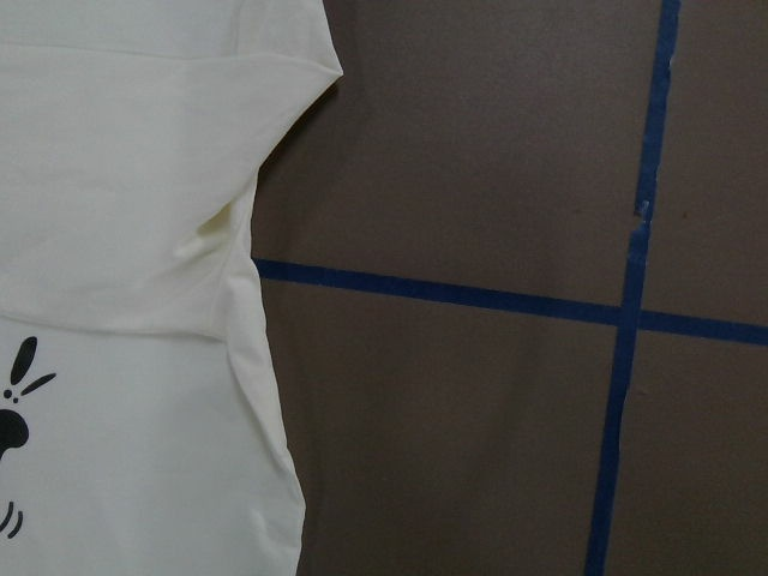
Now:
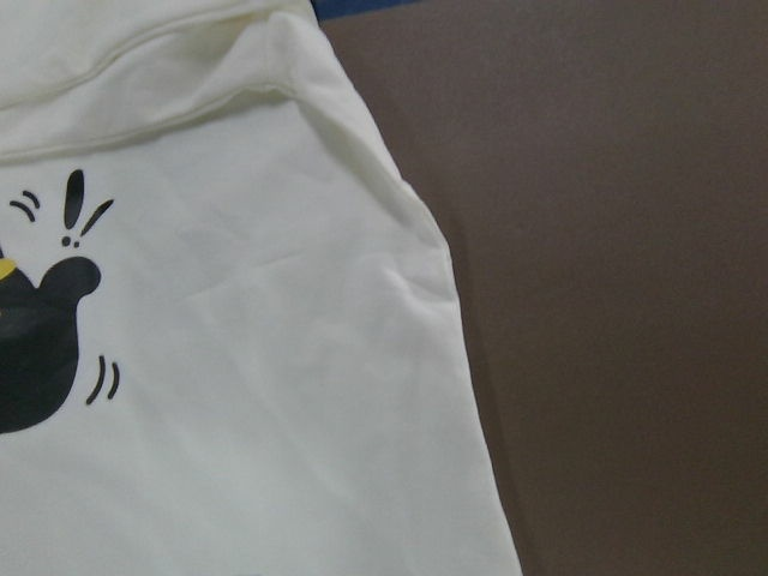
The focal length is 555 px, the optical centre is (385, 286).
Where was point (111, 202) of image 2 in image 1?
[53, 375]
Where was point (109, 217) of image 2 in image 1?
[49, 388]
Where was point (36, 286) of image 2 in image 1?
out of view
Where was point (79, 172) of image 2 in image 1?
[34, 339]
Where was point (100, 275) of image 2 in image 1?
[28, 435]
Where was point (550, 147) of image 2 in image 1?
[407, 445]
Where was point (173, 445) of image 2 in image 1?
out of view
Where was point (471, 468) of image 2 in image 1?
out of view
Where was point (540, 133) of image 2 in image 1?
[404, 432]
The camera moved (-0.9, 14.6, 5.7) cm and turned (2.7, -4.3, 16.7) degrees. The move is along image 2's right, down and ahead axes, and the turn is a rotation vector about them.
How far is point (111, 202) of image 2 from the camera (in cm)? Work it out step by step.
Match in image 1: (53, 375)
Lens distortion: small
With the camera's turn undone = (53, 375) rotated by (-2.7, 4.3, -16.7) degrees = (145, 481)
Parallax in y = 481 - 202 = 279 px
Pixels from centre = 481 - 286 = 195 px
Depth = (focal length * move down - pixels from centre * move ahead) / parallax = (555 * 14.6 - 195 * 5.7) / 279 = (8103 - 1111.5) / 279 = 6991.5 / 279 = 25.1 cm
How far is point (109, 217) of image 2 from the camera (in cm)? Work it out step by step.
Match in image 1: (49, 388)
Lens distortion: small
With the camera's turn undone = (49, 388) rotated by (-2.7, 4.3, -16.7) degrees = (144, 495)
Parallax in y = 495 - 217 = 278 px
Pixels from centre = 495 - 286 = 209 px
Depth = (focal length * move down - pixels from centre * move ahead) / parallax = (555 * 14.6 - 209 * 5.7) / 278 = (8103 - 1191.3) / 278 = 6911.7 / 278 = 24.9 cm
